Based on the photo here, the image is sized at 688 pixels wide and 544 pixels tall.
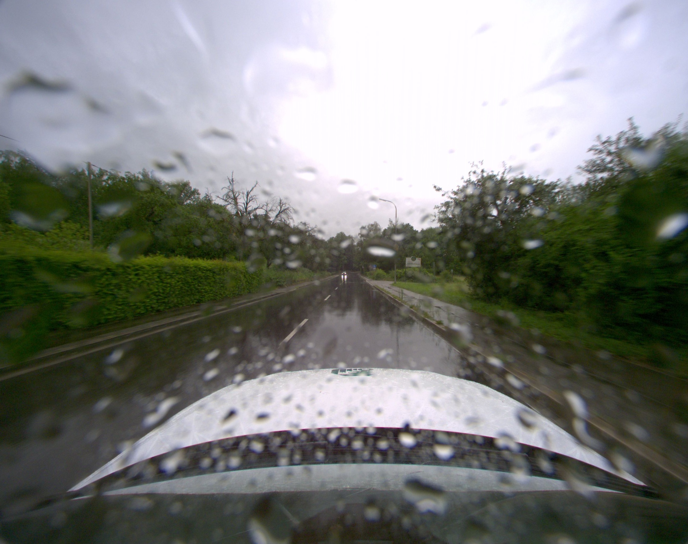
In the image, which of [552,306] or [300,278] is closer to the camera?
[552,306]

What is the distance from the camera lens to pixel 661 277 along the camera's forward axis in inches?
152

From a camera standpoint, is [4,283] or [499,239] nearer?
[4,283]

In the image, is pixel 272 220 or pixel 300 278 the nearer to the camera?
pixel 272 220

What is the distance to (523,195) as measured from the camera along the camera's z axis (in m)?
9.35

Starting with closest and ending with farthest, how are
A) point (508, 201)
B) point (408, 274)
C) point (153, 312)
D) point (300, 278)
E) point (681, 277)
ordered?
point (681, 277) < point (153, 312) < point (508, 201) < point (300, 278) < point (408, 274)

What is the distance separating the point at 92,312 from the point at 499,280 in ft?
44.1

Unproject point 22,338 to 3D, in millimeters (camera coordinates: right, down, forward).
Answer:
(-7108, 1458, 5608)

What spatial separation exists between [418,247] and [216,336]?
187 ft

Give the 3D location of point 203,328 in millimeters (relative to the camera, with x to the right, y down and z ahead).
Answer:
(-6822, 2712, 12109)

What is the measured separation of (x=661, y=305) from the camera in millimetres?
3998

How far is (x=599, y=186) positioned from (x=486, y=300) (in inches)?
198

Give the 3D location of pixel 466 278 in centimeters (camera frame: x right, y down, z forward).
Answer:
(540, 36, 1185)

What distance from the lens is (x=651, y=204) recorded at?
4.18 metres

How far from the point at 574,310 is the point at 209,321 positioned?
45.6ft

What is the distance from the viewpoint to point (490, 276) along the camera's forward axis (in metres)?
10.3

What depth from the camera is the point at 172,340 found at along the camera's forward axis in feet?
33.1

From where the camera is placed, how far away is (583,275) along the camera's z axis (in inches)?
208

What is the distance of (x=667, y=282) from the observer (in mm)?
3764

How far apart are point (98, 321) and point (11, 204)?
27965 millimetres

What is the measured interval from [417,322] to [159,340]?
30.0 ft

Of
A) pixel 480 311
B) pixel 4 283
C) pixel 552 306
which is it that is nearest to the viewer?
pixel 4 283

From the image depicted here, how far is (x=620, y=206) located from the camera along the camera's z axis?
4.56 m
